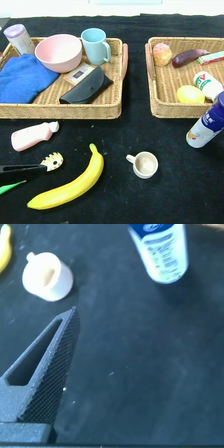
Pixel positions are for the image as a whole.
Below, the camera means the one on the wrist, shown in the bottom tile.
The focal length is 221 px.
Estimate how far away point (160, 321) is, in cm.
26.9
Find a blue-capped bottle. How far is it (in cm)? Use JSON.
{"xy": [157, 237], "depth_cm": 18.7}
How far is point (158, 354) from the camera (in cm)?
26.1
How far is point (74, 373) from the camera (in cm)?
28.3
